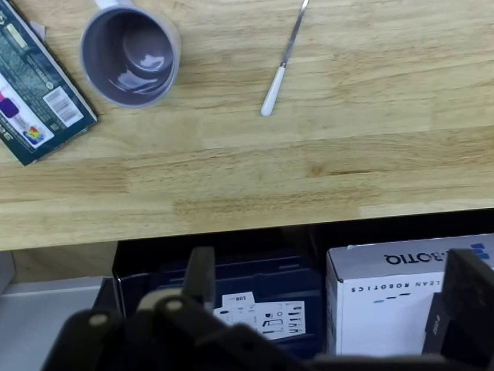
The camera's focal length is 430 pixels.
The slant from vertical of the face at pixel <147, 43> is 88 deg.
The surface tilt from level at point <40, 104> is 7 deg.
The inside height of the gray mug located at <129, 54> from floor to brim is 121 millimeters.
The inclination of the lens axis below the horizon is 66 deg.
